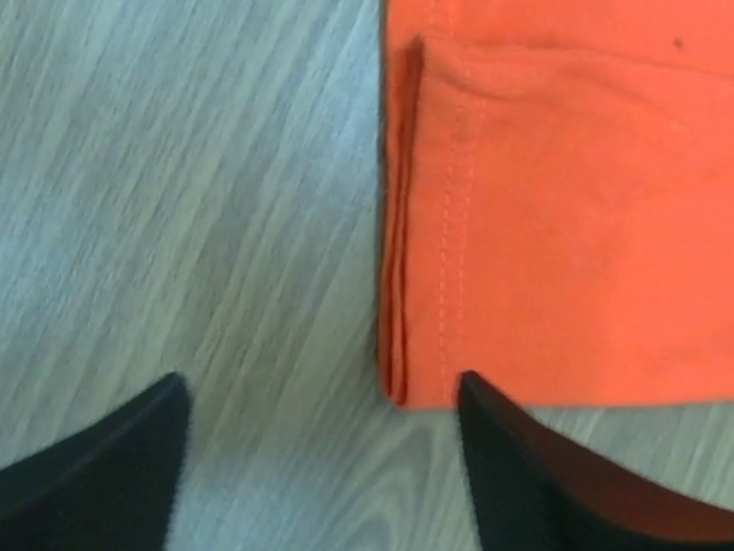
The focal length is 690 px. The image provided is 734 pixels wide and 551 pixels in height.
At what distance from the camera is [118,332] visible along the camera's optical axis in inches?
7.01

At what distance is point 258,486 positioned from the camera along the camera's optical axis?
19.1cm

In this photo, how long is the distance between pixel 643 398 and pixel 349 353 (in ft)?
0.304

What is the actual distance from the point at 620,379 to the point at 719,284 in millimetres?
43

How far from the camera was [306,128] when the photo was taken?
0.183m

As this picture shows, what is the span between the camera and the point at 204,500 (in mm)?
188

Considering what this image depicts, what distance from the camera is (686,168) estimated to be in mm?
206

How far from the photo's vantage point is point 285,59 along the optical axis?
181mm

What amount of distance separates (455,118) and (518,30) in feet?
0.109

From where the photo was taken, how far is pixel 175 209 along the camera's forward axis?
178 mm

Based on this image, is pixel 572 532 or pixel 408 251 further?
pixel 408 251

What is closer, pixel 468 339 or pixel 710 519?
pixel 710 519

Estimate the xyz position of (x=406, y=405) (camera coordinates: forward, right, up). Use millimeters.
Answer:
(193, 11, -37)

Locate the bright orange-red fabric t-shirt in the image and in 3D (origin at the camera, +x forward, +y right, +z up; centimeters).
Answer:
[617,140], at (20.0, 7.2, 3.9)

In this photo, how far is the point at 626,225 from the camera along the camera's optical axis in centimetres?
20.4

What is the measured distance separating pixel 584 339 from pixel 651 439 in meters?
0.043

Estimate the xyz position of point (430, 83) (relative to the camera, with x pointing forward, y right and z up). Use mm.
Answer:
(175, 16, 48)
